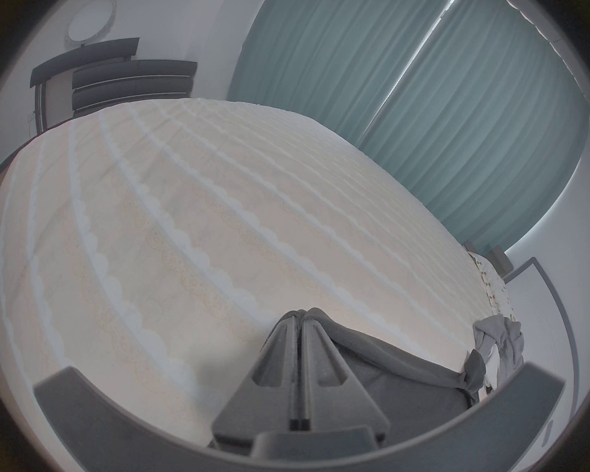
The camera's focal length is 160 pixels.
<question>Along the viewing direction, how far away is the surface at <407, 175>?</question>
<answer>1107 millimetres</answer>
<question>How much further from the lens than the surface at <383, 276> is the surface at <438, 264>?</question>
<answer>151 millimetres</answer>
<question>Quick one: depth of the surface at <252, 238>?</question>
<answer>179 millimetres</answer>
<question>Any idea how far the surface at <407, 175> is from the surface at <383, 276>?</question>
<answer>1277 millimetres</answer>
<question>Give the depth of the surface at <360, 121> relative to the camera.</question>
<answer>1091 millimetres</answer>
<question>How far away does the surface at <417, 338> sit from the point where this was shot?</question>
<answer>180 millimetres</answer>
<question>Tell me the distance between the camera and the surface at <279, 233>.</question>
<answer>200 millimetres</answer>
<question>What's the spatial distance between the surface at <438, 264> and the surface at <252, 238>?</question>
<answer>522 millimetres</answer>
